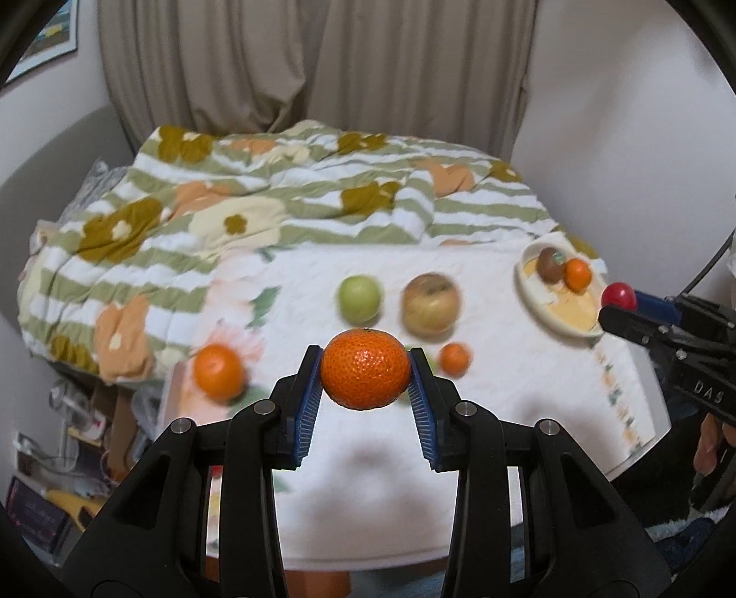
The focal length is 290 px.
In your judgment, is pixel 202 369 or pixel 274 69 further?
pixel 274 69

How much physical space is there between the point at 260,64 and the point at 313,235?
0.901m

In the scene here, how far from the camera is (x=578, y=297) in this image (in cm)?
39.1

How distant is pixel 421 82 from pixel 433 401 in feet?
4.875

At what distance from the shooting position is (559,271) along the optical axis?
0.385 metres

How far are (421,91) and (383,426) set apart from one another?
145.4 cm

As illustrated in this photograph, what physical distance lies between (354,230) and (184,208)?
1.744 ft

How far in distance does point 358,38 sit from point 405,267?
123.9 centimetres

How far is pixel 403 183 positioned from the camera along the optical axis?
0.854 metres

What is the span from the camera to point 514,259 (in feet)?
1.459

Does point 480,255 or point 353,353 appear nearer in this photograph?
point 353,353

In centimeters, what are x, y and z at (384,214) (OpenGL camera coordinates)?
(4.3, 21.2, -69.2)

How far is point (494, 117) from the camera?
3.972 feet

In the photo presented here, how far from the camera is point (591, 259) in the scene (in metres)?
0.597

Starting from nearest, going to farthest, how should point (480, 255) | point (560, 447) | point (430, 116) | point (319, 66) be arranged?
point (560, 447), point (480, 255), point (319, 66), point (430, 116)

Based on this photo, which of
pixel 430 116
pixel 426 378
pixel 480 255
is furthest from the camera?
pixel 430 116

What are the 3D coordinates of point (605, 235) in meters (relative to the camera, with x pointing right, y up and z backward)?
(0.869, 0.214, -0.747)

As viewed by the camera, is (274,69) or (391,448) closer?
(391,448)

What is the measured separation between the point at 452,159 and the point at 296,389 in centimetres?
123.2

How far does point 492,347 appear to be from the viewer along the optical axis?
335mm

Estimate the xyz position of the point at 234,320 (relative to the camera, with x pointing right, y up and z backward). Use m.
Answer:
(-0.167, -0.029, -0.330)

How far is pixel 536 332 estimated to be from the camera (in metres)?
0.353

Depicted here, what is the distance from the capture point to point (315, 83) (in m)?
1.030
